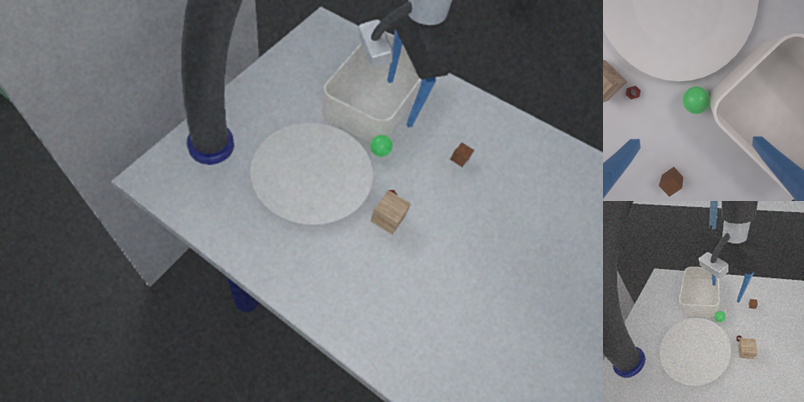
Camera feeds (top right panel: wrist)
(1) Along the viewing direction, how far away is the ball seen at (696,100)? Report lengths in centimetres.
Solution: ~22.4 cm
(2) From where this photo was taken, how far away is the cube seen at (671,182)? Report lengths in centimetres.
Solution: ~26.7 cm
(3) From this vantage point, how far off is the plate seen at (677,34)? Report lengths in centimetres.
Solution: ~24.0 cm
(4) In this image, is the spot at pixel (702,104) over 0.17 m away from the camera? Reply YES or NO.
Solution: YES
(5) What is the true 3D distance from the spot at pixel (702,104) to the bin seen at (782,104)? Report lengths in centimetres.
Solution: ~14.3 cm
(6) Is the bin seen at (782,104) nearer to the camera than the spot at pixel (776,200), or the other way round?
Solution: the bin seen at (782,104)
